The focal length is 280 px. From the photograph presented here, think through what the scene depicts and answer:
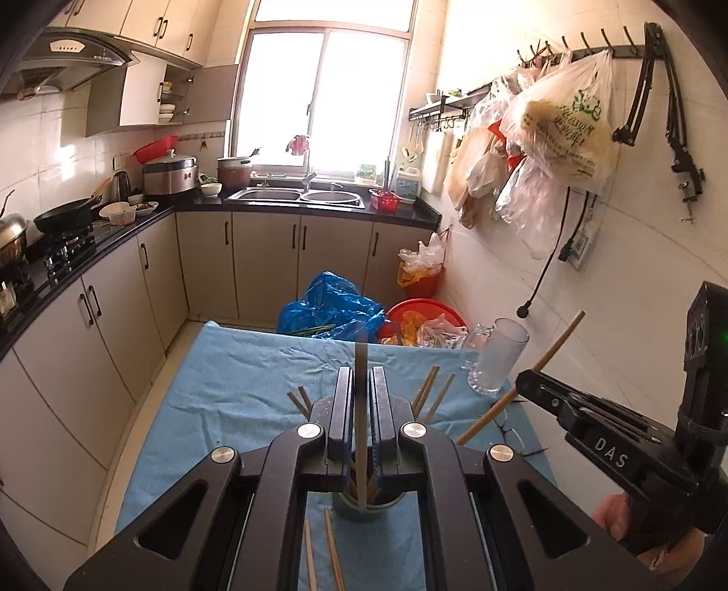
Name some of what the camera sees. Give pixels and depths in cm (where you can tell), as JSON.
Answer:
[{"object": "blue plastic bag", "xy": [332, 307], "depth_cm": 93.2}, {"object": "chopstick", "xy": [361, 409]}, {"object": "grey holder cup", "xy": [364, 508]}]

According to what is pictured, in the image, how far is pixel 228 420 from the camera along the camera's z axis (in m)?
0.391

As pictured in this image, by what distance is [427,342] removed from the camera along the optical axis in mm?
940

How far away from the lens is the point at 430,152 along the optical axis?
1434 mm

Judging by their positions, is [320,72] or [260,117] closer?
[320,72]

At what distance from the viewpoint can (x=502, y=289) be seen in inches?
32.73

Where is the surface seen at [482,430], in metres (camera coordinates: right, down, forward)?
(0.225, 0.239, 0.451)

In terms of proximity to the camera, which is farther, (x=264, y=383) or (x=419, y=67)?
(x=419, y=67)

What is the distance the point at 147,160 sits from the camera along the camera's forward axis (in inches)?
46.37

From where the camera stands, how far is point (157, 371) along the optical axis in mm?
1183

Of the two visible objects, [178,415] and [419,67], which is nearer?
[178,415]

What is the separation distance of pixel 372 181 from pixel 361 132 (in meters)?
0.365

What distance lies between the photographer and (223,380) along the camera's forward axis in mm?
456

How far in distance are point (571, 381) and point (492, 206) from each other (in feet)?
2.047

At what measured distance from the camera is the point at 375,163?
1.754 metres

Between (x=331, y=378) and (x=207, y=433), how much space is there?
0.253m

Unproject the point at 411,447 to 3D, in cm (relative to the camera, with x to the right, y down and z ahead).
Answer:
(1.4, 4.2, 7.2)

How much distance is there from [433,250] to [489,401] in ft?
2.674
